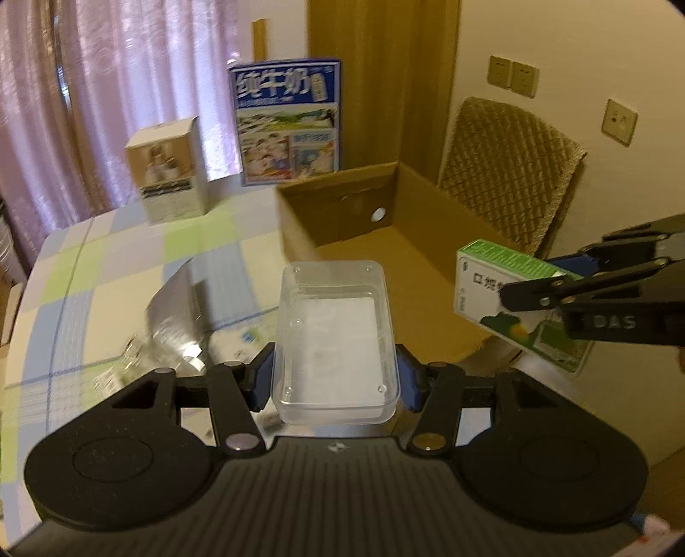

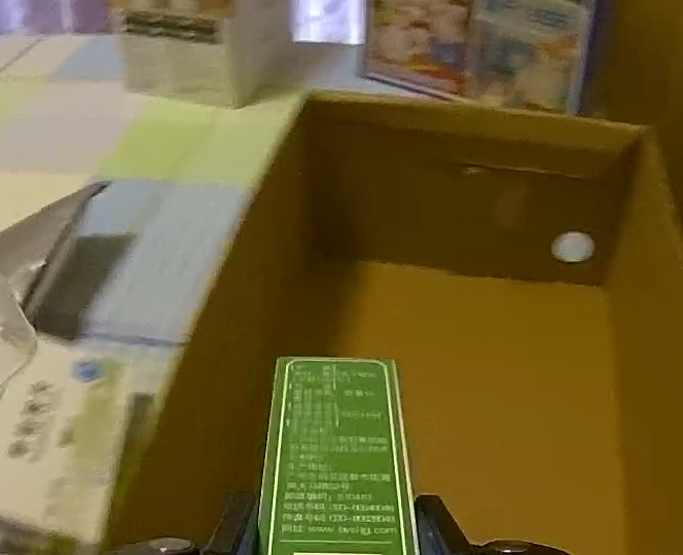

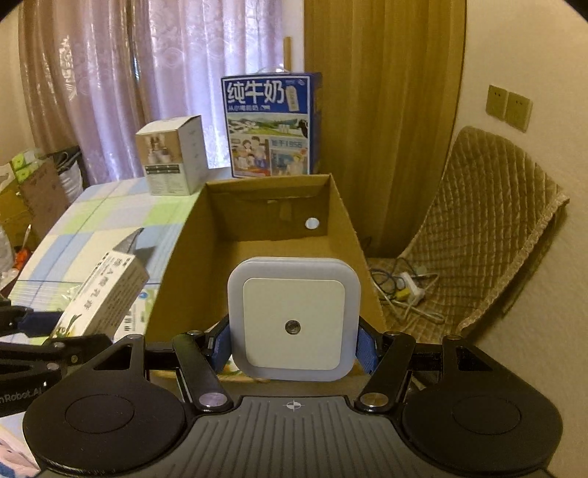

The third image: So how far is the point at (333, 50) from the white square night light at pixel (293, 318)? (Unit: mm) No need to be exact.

Around 732 mm

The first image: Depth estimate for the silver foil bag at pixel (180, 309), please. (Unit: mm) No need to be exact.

Around 365 mm

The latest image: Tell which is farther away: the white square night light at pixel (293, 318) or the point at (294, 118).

The point at (294, 118)

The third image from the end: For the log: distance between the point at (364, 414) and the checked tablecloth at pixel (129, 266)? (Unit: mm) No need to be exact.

Around 543 mm

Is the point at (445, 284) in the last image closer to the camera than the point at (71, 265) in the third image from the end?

No

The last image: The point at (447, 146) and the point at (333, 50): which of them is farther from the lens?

The point at (447, 146)

